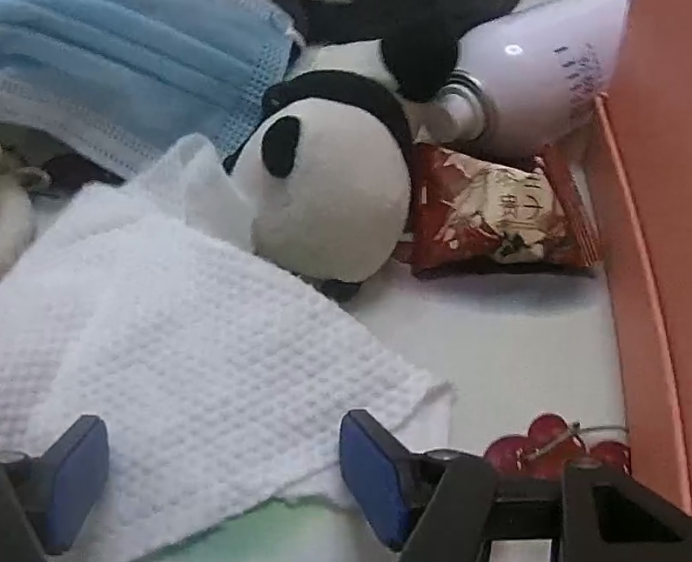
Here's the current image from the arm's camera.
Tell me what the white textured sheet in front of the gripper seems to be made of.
It seems to be made of soft, embossed paper or cloth-like tissue.

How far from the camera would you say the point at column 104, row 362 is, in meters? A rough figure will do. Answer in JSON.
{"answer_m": 0.17}

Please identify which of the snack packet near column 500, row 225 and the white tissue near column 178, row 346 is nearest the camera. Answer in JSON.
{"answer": "white tissue"}

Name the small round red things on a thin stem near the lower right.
Red grapes or cherries

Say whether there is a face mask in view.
Yes, there is.

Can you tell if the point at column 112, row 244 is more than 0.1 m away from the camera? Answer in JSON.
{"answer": true}

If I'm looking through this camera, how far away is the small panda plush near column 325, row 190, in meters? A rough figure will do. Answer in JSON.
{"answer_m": 0.18}

